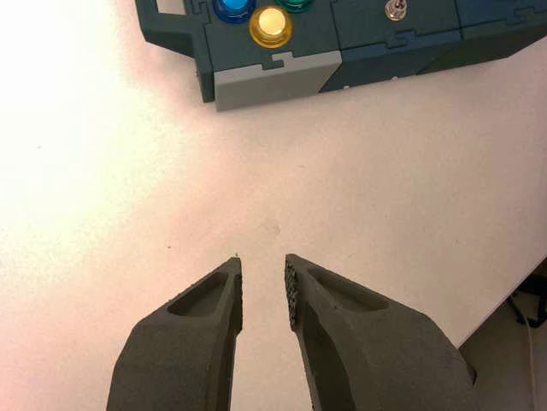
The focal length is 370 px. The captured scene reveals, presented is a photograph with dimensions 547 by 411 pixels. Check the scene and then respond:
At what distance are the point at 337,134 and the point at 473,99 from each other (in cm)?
15.1

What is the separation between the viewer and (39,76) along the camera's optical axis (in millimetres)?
340

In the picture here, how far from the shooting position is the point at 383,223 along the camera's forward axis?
15.24 inches

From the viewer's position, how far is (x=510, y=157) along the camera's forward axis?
1.342 ft

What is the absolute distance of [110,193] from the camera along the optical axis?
347 millimetres

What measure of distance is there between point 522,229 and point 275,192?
263 millimetres

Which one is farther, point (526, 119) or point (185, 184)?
point (526, 119)

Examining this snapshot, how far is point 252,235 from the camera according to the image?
0.367m

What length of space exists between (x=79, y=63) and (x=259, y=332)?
31.9cm

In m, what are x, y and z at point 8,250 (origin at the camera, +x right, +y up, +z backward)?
(-0.254, -0.043, -0.331)

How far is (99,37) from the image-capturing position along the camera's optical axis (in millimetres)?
350

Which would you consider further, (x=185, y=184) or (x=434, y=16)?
(x=185, y=184)

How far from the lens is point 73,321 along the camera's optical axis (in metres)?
0.338

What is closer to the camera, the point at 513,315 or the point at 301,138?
the point at 301,138

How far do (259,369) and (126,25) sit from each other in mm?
366

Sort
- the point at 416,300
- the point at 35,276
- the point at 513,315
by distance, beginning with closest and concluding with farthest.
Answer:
the point at 35,276 < the point at 416,300 < the point at 513,315

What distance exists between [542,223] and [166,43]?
1.359ft

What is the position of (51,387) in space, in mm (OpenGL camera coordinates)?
(-213, -175, -334)

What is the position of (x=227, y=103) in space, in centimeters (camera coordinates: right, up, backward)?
(-4.2, 9.3, -33.6)

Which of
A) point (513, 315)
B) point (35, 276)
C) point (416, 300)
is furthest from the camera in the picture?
point (513, 315)

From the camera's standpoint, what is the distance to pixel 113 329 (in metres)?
0.344

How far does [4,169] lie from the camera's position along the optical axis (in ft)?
1.091

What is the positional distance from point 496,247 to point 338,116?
21.3cm
